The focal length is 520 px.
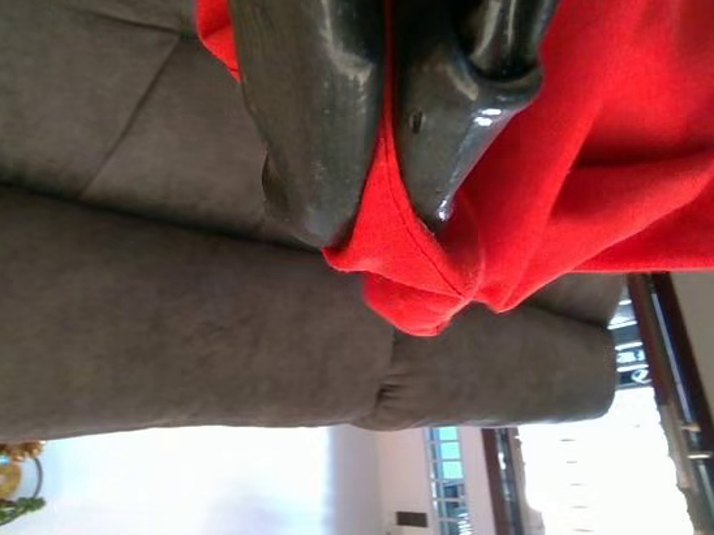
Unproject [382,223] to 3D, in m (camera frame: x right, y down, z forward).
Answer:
(0.003, -0.006, 0.069)

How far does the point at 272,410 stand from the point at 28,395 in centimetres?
26.5

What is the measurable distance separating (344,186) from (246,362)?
1.712ft

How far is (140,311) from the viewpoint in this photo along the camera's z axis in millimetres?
482

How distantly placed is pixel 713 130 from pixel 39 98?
1.622 ft

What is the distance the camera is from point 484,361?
0.821 m

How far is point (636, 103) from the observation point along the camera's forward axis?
0.111 metres

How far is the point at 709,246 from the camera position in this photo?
12.3 centimetres

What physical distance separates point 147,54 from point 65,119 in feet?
0.325

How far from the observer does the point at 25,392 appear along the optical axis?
17.06 inches

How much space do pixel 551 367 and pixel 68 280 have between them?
0.774m

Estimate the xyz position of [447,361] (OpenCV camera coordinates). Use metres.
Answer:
(0.138, 0.143, 0.789)

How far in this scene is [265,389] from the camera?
0.591 m

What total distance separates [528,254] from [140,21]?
0.505m

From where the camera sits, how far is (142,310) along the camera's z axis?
0.484 meters

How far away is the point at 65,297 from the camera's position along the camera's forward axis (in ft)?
1.455

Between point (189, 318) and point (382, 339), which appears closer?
point (189, 318)

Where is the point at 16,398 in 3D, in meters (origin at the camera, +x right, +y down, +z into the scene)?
(-0.287, 0.111, 0.431)

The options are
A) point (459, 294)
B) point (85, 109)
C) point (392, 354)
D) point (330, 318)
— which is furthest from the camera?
point (392, 354)

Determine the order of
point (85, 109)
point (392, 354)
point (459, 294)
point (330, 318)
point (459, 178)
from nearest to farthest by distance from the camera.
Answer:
point (459, 178)
point (459, 294)
point (85, 109)
point (330, 318)
point (392, 354)

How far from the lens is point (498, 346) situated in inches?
32.90

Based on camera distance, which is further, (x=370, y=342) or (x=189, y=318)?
(x=370, y=342)

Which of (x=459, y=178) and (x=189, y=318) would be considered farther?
(x=189, y=318)
